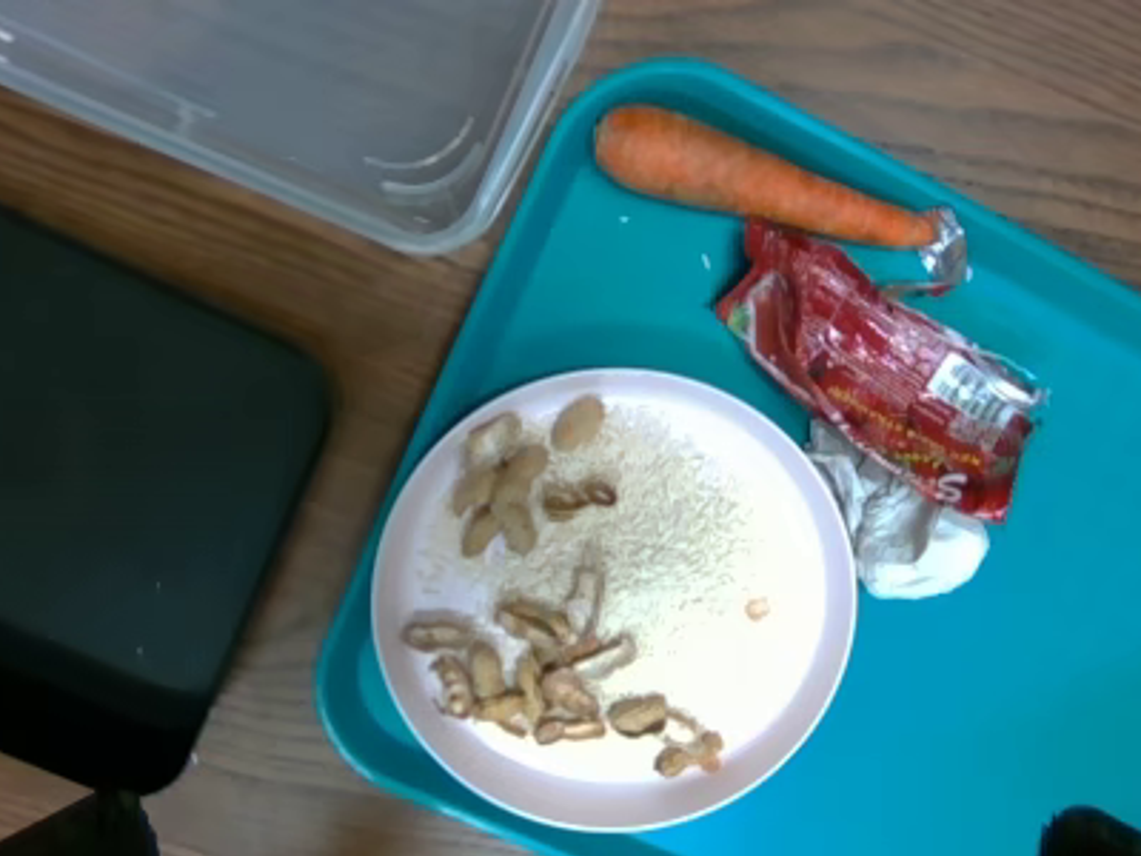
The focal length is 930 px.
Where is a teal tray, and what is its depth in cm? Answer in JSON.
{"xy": [1042, 689], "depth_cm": 39.3}
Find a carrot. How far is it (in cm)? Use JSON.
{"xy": [668, 155], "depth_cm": 31.7}
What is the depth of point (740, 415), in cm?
34.7
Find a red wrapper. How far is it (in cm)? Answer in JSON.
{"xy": [885, 372], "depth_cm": 34.6}
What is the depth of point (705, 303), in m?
0.352
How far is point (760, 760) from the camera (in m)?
0.381
